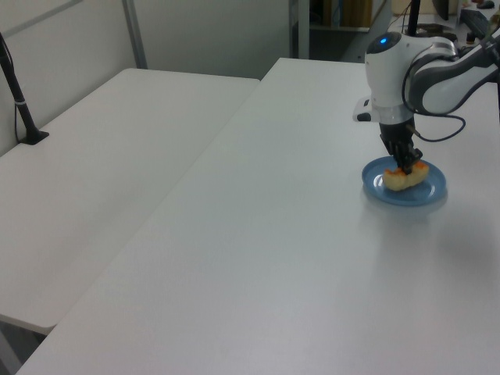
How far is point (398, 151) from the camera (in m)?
1.09
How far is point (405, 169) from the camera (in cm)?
113.4
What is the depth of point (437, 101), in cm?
85.9
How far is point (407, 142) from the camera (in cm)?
105.4
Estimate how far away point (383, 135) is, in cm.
106.6
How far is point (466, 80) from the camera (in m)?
0.84
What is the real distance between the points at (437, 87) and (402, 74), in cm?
10.6
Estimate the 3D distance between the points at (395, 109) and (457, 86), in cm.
16.0
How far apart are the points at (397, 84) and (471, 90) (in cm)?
14.5
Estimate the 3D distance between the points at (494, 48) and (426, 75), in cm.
11.4
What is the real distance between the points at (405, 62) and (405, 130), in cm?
16.4
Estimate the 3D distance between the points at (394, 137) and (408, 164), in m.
0.09
